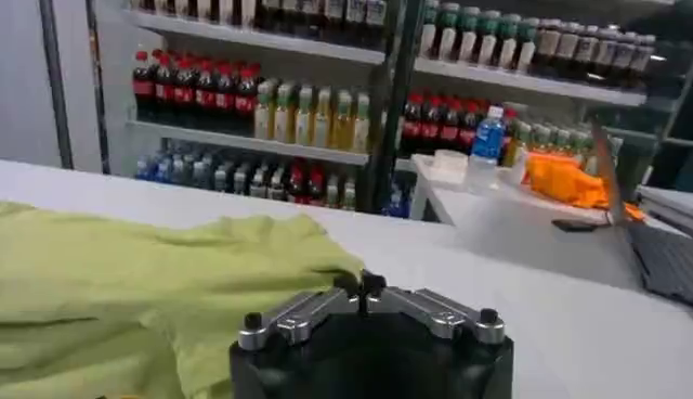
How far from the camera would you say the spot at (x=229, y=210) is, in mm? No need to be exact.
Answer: Around 569mm
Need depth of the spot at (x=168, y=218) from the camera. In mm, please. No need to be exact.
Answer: Around 516mm
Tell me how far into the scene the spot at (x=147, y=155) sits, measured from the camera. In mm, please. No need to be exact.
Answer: Around 1484mm
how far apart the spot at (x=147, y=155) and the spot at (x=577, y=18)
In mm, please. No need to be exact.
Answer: Around 1835mm
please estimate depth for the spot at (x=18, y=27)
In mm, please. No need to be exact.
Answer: Around 1717mm
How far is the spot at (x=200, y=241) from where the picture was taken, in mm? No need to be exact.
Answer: Around 369mm
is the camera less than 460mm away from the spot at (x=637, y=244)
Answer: No
